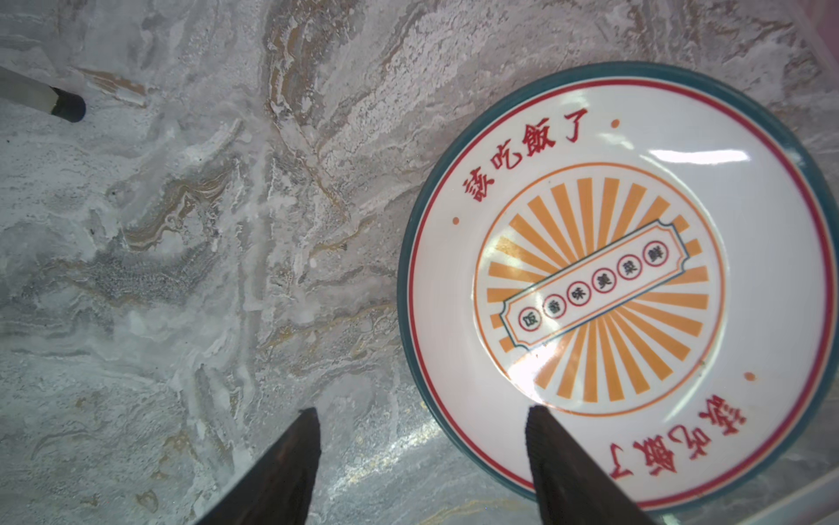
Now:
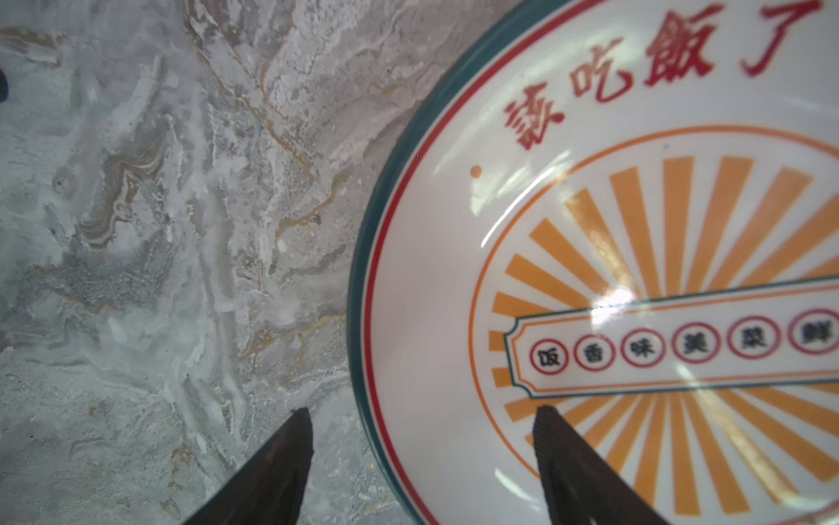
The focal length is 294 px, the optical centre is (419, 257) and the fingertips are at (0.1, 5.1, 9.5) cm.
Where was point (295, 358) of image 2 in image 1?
[308, 350]
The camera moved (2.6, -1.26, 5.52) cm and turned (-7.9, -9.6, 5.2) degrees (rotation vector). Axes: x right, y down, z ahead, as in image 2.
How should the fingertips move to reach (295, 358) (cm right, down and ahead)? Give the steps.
Match in image 1: (308, 350)
Lens distortion: small
With the camera's turn undone = (308, 350) rotated by (7.9, 9.6, -5.2) degrees = (370, 311)
Shift in x = 370 - 295 = 75 px
Pixels from centre = 370 - 419 = -49 px
Depth = (focal length · move right - pixels from centre · move ahead) / shift = (294 · 2.6 - (-49) · 5.52) / 75 = (764.4 - (-270.48)) / 75 = 1034.88 / 75 = 13.8 cm
Right of the camera ≈ -5.8 cm
Down from the camera ≈ 4.4 cm
Offset = (right, down, depth) - fingertips = (-5.8, 4.4, 13.8) - (0.1, 5.1, 9.5) = (-5.9, -0.7, 4.3) cm
Is that point where the fingertips would close? no
